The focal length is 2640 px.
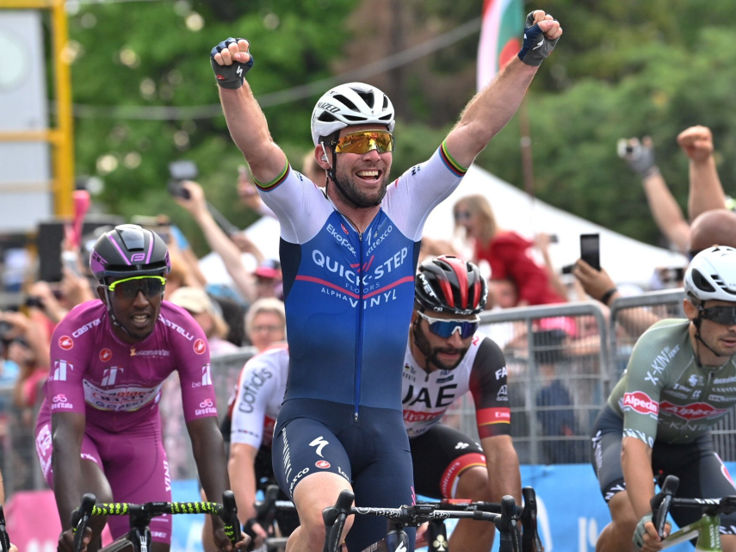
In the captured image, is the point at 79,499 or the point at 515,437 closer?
the point at 79,499

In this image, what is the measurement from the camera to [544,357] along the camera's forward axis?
17.1m

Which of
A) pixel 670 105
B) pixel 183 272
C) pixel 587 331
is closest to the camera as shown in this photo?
pixel 587 331

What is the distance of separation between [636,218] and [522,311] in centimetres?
3558

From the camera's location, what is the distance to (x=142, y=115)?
243 ft

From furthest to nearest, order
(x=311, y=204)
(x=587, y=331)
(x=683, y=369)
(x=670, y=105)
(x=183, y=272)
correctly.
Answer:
(x=670, y=105)
(x=183, y=272)
(x=587, y=331)
(x=683, y=369)
(x=311, y=204)

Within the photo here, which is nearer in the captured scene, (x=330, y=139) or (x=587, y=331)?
(x=330, y=139)

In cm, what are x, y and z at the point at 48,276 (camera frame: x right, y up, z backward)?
(-279, -1, -2301)

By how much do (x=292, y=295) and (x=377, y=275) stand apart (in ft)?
1.24

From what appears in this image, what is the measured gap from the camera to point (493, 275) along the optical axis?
2066 cm

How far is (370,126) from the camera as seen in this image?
11.3m

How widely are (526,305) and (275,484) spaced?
525cm

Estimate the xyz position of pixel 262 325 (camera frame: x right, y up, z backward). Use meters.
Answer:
(-0.76, -0.36, -18.83)

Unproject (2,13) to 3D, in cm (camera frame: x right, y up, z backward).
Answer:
(-608, 436, -4383)

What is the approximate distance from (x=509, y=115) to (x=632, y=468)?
6.65 ft

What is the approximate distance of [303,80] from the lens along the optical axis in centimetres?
7231

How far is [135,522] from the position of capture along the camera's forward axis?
11904 mm

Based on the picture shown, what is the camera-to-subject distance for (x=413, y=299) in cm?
1159

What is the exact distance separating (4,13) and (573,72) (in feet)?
99.1

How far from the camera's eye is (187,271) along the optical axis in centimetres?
2173

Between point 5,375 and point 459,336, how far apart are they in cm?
1724

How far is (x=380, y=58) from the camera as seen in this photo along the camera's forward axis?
220 feet

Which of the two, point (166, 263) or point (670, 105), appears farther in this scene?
point (670, 105)
